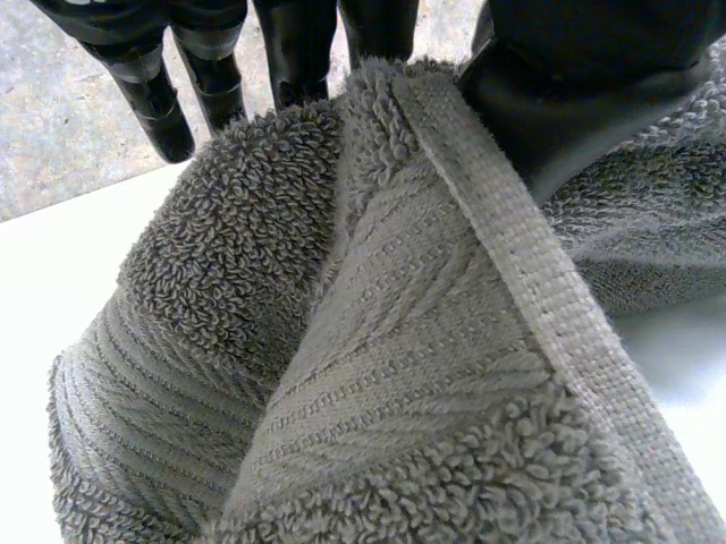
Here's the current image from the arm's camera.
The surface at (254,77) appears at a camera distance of 0.721 m.
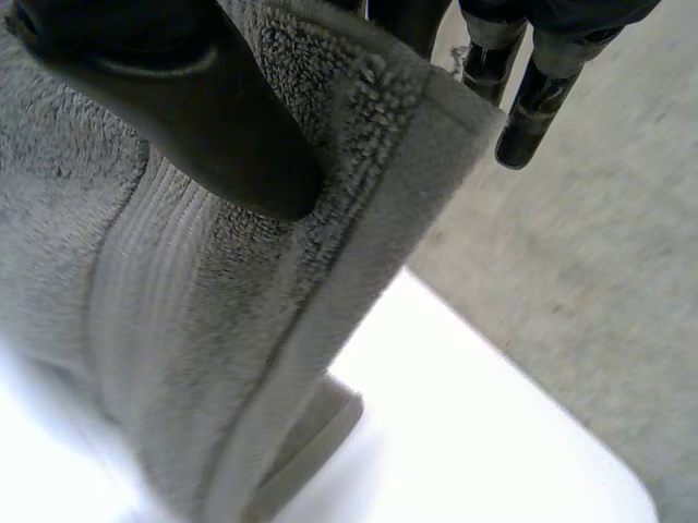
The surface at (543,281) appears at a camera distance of 0.613 m.
